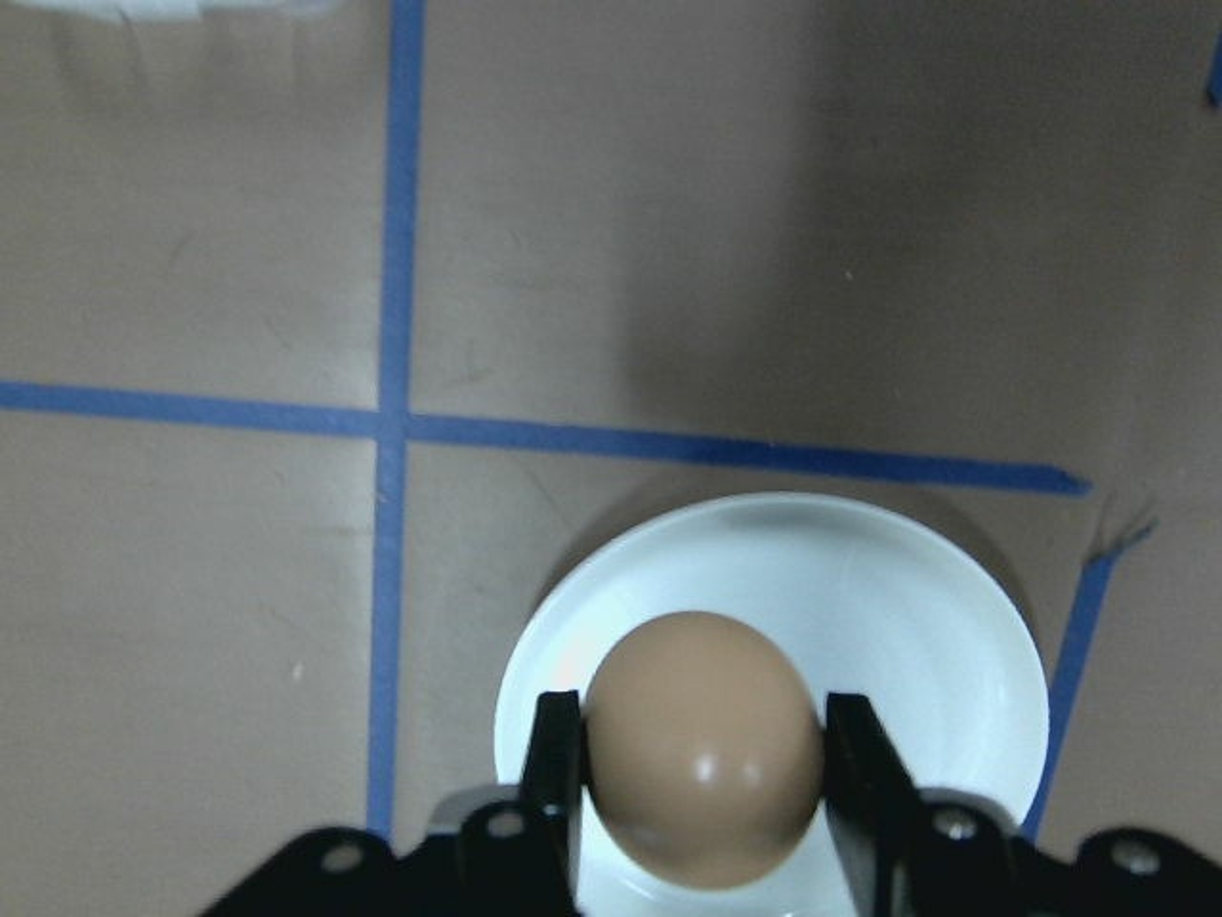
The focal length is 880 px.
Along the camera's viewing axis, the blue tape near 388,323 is 27.7 centimetres out.
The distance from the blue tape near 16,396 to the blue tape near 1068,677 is 36.3 centimetres.
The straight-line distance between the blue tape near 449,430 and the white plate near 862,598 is 14.5 centimetres.
